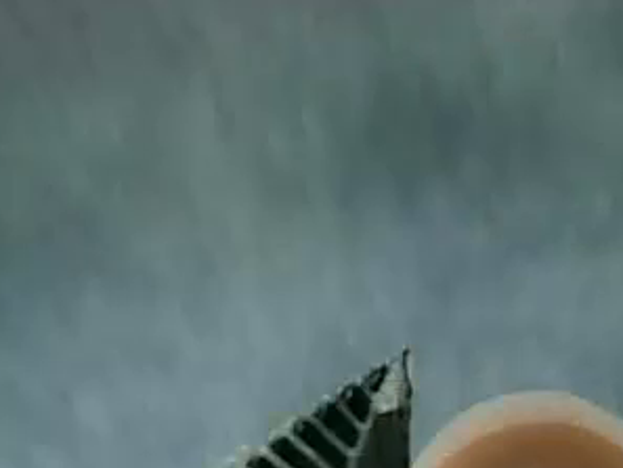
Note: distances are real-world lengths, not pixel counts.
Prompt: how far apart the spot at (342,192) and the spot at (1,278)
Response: 13.9 centimetres

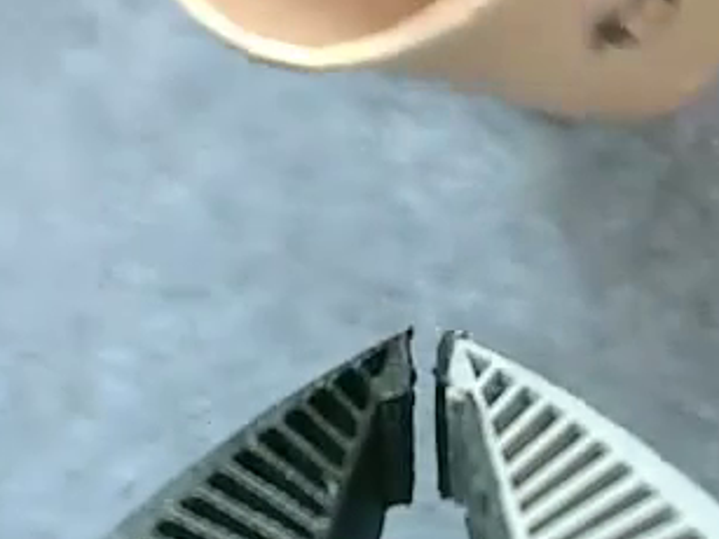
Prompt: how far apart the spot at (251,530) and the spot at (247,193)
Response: 15.7 centimetres

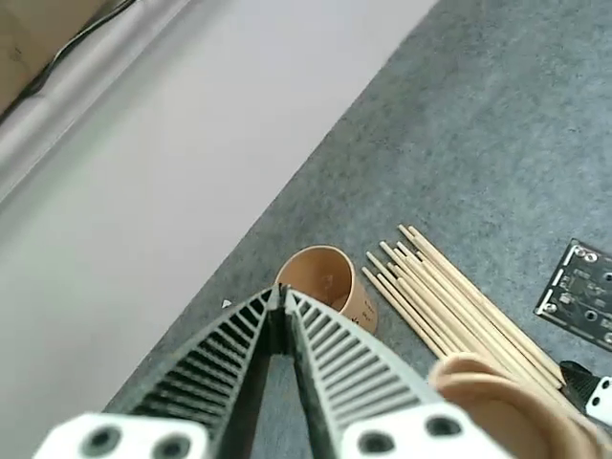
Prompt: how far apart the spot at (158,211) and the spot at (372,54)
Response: 33.0 centimetres

